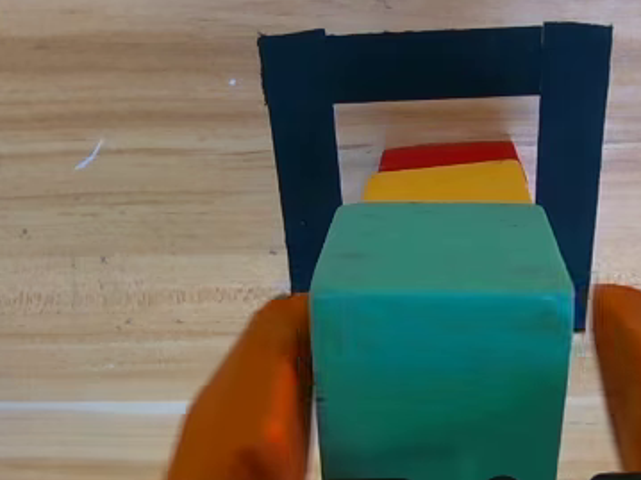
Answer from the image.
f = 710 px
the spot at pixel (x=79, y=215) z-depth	24.5 cm
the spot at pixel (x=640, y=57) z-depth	19.7 cm
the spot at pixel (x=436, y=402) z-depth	11.3 cm
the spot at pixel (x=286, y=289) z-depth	24.5 cm
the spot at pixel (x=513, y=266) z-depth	11.1 cm
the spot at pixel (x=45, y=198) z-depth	24.5 cm
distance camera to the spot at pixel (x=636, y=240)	21.9 cm
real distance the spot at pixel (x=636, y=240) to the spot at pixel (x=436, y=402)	13.8 cm
